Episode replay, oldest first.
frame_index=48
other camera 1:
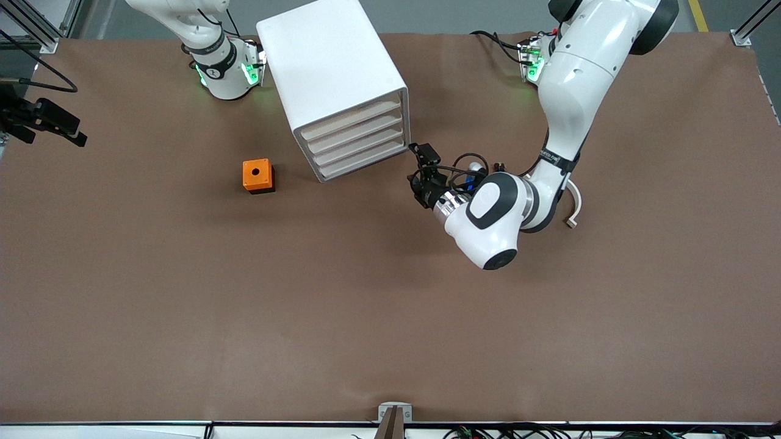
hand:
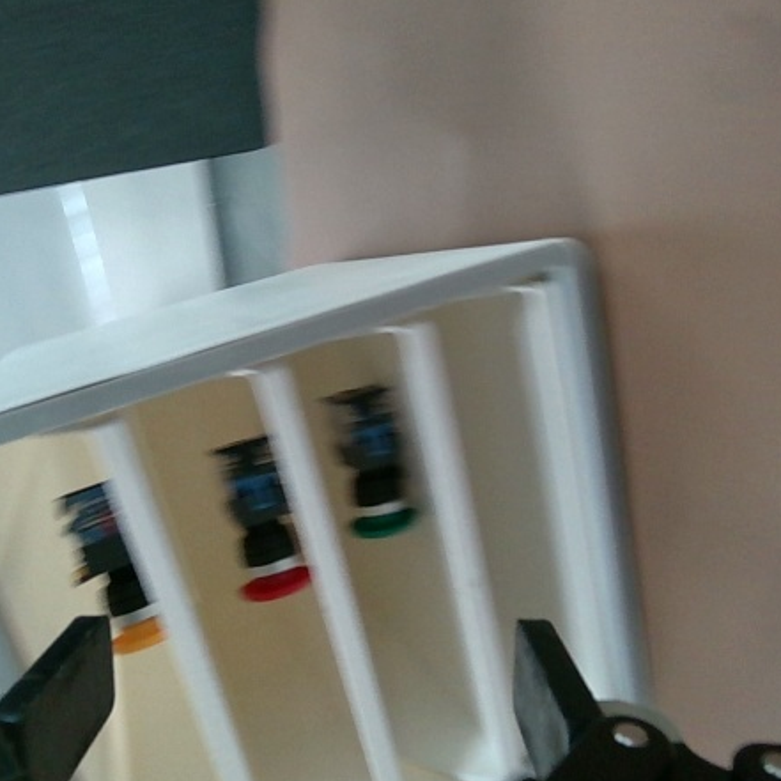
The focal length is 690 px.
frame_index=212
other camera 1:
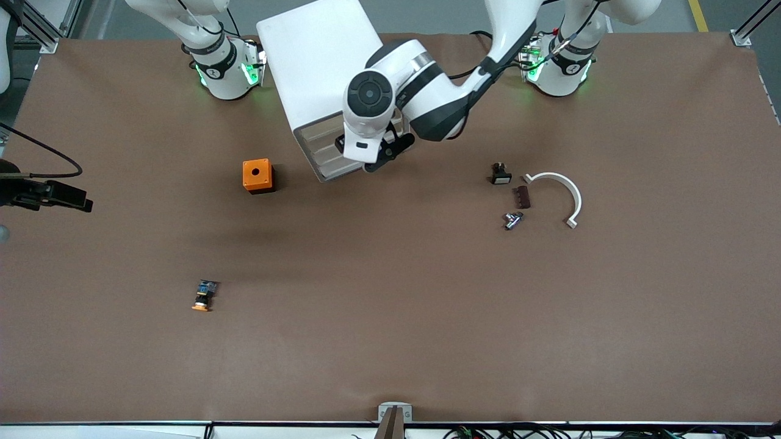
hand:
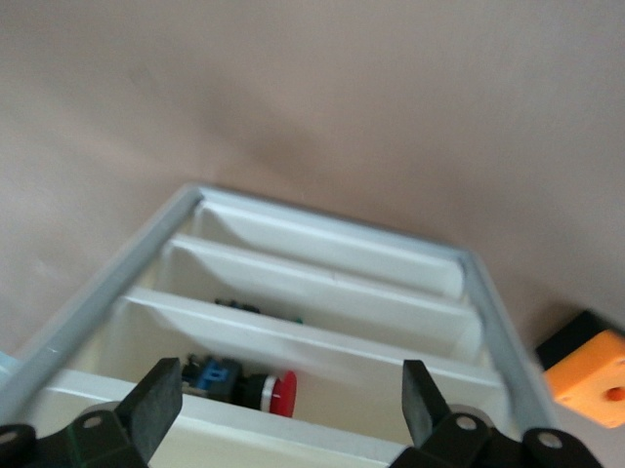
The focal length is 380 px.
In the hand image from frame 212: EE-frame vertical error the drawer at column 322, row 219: 62 millimeters up
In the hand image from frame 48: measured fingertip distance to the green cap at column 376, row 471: 202 millimeters
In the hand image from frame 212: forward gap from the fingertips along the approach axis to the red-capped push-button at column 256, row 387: 81 millimeters
